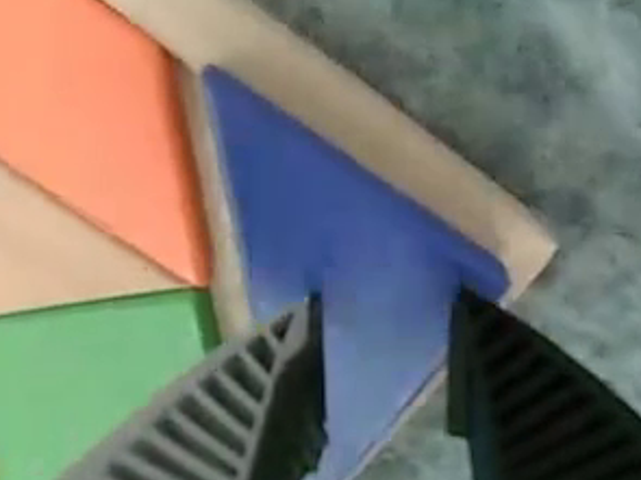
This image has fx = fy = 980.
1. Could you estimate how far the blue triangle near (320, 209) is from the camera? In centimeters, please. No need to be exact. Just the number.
13
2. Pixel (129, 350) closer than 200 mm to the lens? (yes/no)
yes
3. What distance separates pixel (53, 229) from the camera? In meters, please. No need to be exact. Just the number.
0.14
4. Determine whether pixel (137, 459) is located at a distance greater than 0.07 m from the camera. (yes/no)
yes
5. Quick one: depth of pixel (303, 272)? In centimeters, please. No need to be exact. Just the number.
13
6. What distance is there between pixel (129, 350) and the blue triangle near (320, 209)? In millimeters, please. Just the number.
36
